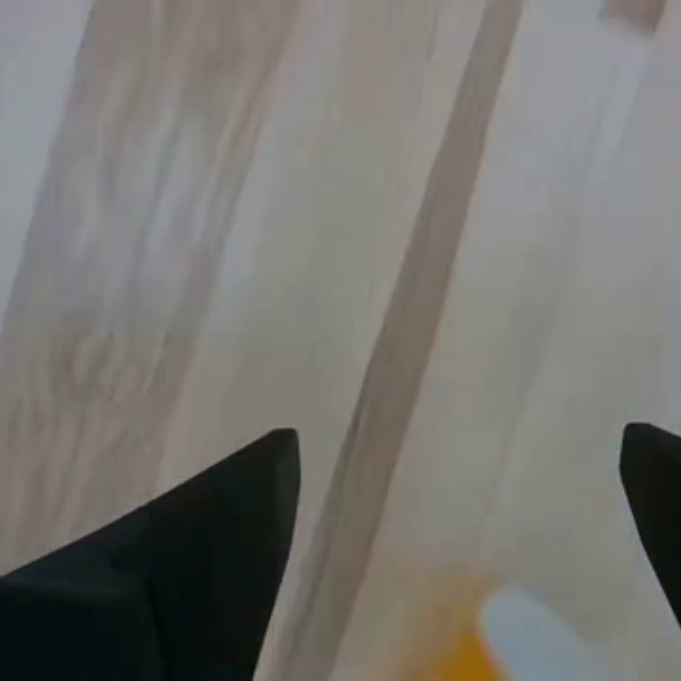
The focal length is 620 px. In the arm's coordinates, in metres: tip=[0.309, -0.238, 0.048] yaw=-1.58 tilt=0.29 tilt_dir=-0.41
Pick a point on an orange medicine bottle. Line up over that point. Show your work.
Orange medicine bottle: at (494, 640)
Spot straight below the gripper: (417, 403)
Offset right in the picture ≈ 0.022 m
Offset up in the picture ≈ -0.068 m
Picture right, in the arm's axes = (cos(yaw), sin(yaw)) = (cos(-1.58), sin(-1.58)) = (-0.009, -1.000)
Picture up, in the arm's axes = (-sin(yaw), cos(yaw)) = (1.000, -0.009)
Move = offset right × picture right + offset up × picture up = 0.022 × (-0.009, -1.000) + (-0.068) × (1.000, -0.009) = (-0.068, -0.021) m
New position = tip + move = (0.309, -0.238) + (-0.068, -0.021) = (0.241, -0.259) m
Length of the move = √((-0.068)² + (-0.021)²) = 0.071 m
Lined up before the move (within 0.02 m)? 0.071 ≥ 0.02, so no
